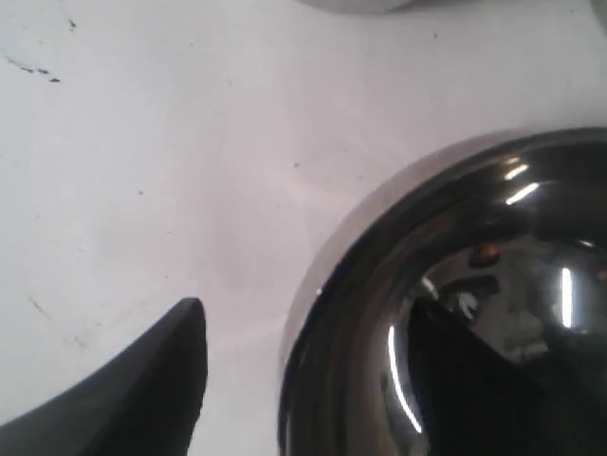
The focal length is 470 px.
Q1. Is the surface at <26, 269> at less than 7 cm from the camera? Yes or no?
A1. No

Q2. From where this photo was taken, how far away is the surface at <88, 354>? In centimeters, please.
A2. Somewhere near 14.3 cm.

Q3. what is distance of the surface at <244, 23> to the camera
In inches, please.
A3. About 5.3 in.

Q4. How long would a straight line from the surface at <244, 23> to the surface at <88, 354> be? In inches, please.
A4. I'd say 4.3 in.

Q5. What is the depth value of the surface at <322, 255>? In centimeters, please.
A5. I'd say 14.8 cm.

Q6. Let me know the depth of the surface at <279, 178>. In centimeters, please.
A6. Roughly 14.3 cm.

